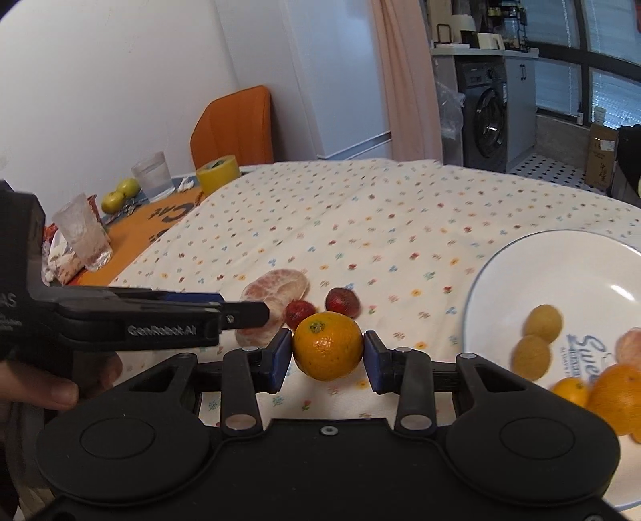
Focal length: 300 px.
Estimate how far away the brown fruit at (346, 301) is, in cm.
22.3
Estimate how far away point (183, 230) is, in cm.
37.1
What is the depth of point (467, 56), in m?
1.13
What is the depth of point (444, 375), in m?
0.09
